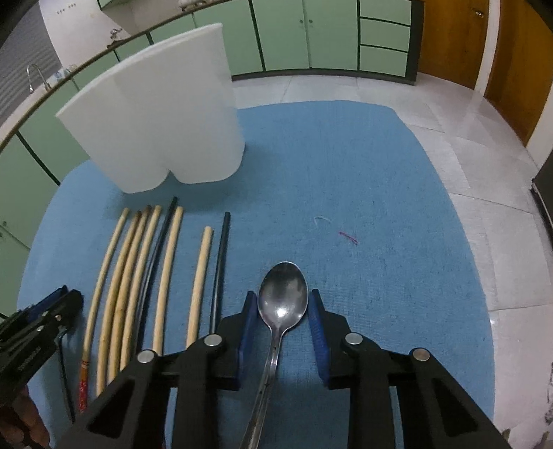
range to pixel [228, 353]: 70 millimeters
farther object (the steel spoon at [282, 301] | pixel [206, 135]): pixel [206, 135]
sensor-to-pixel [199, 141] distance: 153 millimeters
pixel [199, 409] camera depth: 42 millimeters
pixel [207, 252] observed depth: 152 millimeters
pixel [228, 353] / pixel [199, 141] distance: 141 millimeters
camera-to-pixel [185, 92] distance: 115 millimeters
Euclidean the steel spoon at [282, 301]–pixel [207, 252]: 64 millimeters
